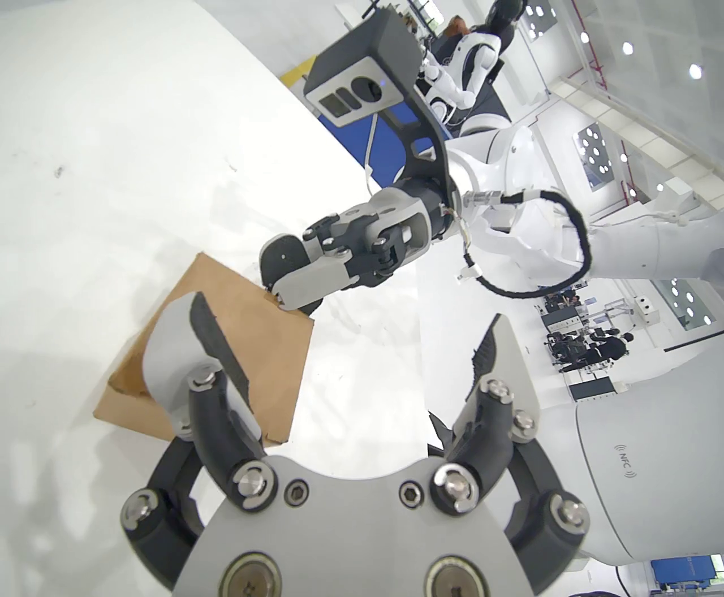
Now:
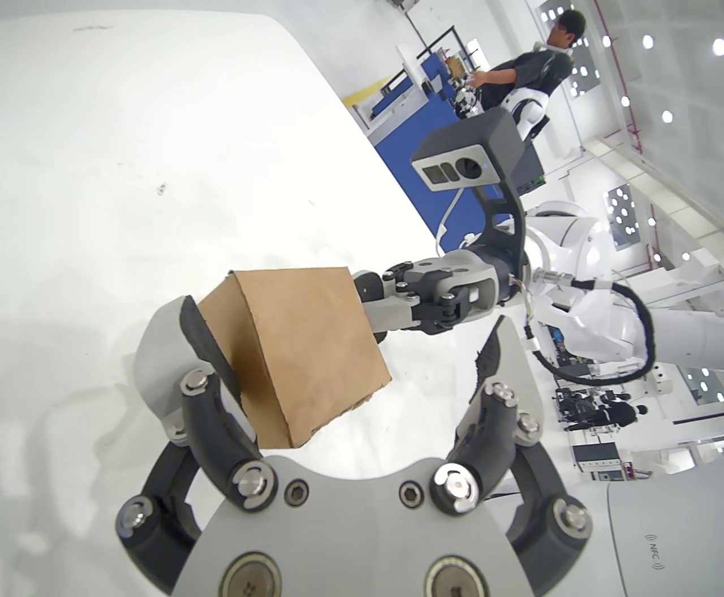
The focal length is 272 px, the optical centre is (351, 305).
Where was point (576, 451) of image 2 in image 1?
[573, 390]
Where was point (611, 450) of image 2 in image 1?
[607, 384]
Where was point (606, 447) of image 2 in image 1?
[602, 382]
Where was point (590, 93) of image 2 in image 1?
[549, 33]
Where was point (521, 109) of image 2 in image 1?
[473, 55]
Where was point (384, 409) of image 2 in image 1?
[335, 359]
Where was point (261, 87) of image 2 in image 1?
[166, 62]
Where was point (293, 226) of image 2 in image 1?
[214, 195]
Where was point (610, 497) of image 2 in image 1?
[579, 412]
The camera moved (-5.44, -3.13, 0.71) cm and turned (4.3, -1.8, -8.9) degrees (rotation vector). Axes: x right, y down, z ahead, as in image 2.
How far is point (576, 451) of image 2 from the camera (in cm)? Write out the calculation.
Match in image 1: (573, 390)
Lens distortion: too large to triangulate
Depth ~ 480.6 cm
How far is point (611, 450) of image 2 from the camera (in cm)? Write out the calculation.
Match in image 1: (607, 384)
Lens distortion: too large to triangulate
Depth ~ 457.6 cm
